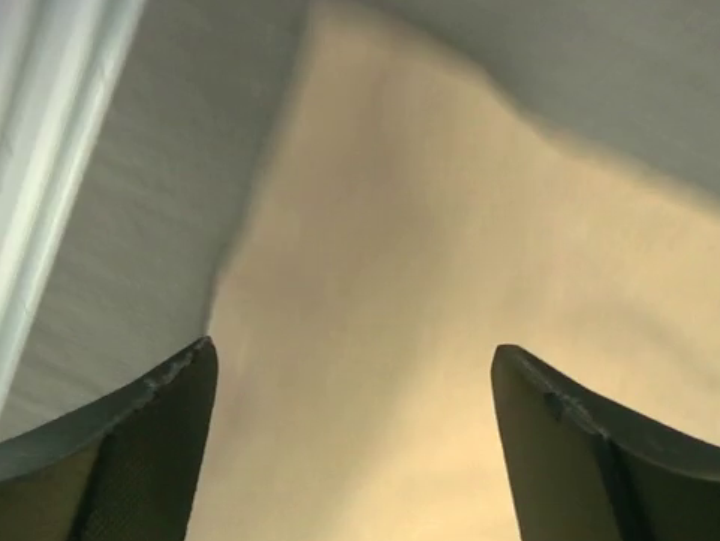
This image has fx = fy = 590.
From the lens, the spot at (63, 507) is about 7.0 cm away.
Of the pair the tan cloth at pixel (386, 306) and the spot at (162, 376), the one farther out is the tan cloth at pixel (386, 306).
Measured from the camera, the spot at (226, 421) is 23.6 cm away.
